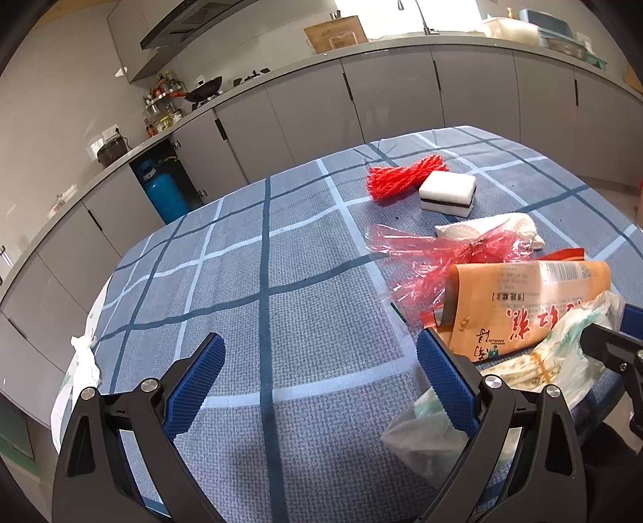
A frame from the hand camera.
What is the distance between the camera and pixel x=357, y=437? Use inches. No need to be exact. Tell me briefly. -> Relative to the camera, pixel x=357, y=437 sits at a depth of 5 in.
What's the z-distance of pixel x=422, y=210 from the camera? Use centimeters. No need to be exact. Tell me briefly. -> Pixel x=422, y=210 lies at roughly 26 cm from the camera.
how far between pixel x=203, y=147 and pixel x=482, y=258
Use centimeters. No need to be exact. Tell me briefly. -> A string stretched from pixel x=203, y=147 to pixel x=482, y=258 would measure 176 cm.
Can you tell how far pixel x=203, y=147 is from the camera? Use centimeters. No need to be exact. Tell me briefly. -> In camera coordinates, pixel x=203, y=147 has a depth of 143 cm.
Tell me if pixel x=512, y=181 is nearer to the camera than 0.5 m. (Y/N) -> Y
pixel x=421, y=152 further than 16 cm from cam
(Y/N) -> Y
